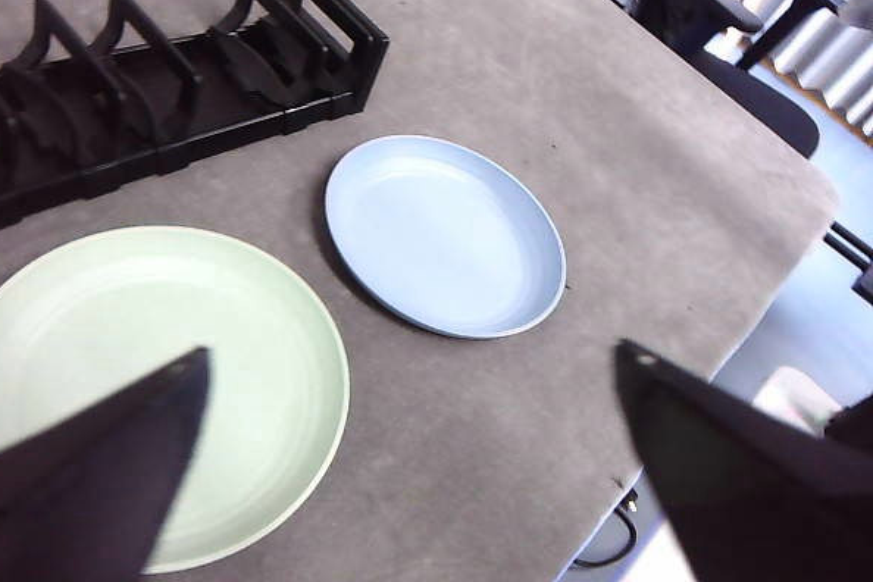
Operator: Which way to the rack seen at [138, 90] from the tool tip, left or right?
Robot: Left, no doubt.
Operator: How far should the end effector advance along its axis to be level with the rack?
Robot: Approx. 37.6 cm.
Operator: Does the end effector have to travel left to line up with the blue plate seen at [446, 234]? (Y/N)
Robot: N
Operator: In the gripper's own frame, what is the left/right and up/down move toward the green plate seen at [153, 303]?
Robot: Move the gripper 15.8 cm to the left and 11.2 cm down.
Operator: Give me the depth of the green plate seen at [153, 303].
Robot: About 40.6 cm from the camera.
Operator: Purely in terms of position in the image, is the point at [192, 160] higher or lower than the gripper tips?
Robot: The point at [192, 160] is higher in the image.
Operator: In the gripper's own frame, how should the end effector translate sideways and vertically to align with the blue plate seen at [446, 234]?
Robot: The alignment correction needed for the blue plate seen at [446, 234] in the tool frame is 2.6 cm to the right and 12.0 cm down.
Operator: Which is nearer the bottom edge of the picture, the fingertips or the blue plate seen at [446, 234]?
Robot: The fingertips are nearer the bottom of the picture than the blue plate seen at [446, 234].
